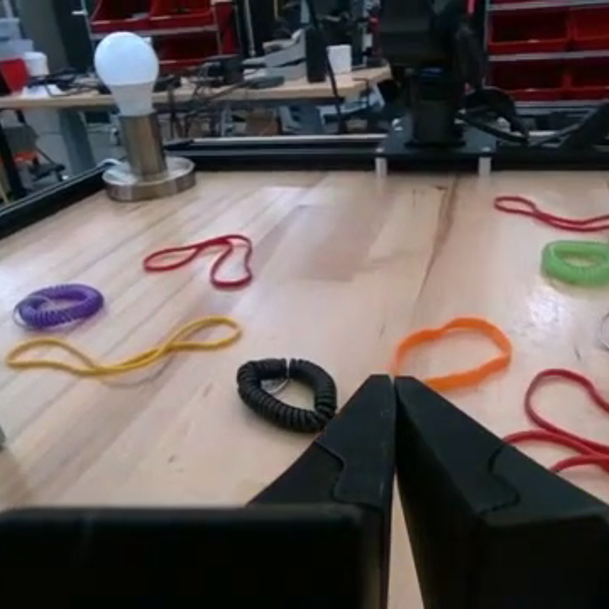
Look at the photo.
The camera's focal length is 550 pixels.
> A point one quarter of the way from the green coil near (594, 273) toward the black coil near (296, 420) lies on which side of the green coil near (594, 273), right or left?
Left.
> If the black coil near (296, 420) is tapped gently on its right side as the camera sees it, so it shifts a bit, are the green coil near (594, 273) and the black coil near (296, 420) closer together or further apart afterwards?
Further apart.
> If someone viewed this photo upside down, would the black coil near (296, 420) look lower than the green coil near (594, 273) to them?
No.
